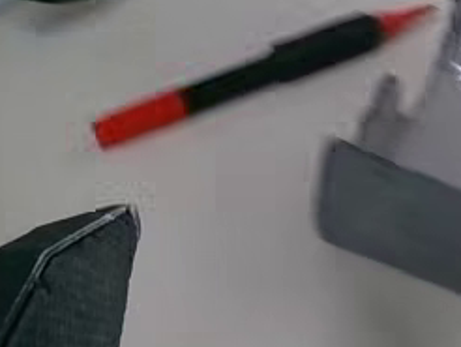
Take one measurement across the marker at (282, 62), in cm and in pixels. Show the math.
True size ≈ 13.9 cm
Edge pixels: (94, 132), (433, 8)
Size in pixels = sqrt((433 - 94)^2 + (132 - 8)^2) = 361 px
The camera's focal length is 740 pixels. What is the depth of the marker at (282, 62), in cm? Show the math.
Depth = focal length * true size / size in pixels = 740 * 13.9 / 361 = 28.5 cm
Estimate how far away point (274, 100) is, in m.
0.264
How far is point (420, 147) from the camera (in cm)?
24.1
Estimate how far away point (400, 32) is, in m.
0.289
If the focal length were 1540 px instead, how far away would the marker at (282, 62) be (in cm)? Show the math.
Depth = focal length * true size / size in pixels = 1540 * 13.9 / 361 = 59.3 cm
